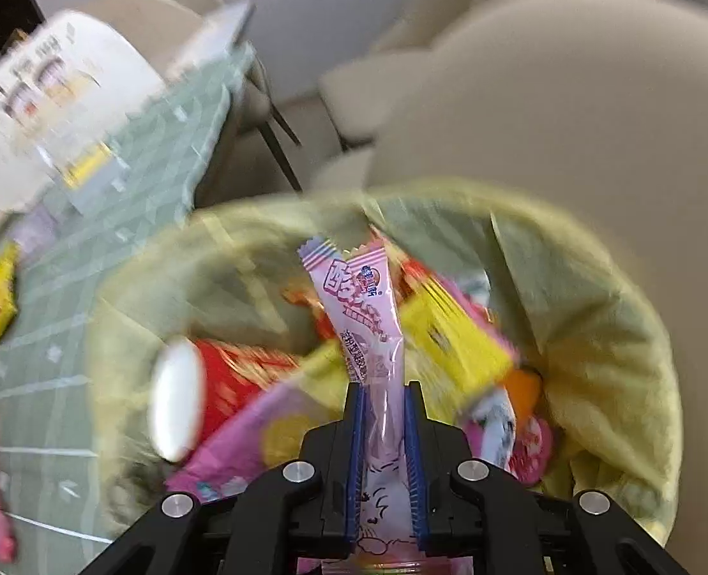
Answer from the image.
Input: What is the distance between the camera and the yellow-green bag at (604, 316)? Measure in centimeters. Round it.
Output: Depth: 14 cm.
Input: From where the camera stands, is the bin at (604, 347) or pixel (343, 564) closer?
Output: Going with pixel (343, 564).
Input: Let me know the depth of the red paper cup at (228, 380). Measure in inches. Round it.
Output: 5 in, roughly.
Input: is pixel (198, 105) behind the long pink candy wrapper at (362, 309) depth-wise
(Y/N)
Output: Y.
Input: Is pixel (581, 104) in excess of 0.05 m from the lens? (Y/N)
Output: Y.
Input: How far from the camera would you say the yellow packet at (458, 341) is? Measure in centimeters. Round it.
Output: The yellow packet at (458, 341) sits about 14 cm away.
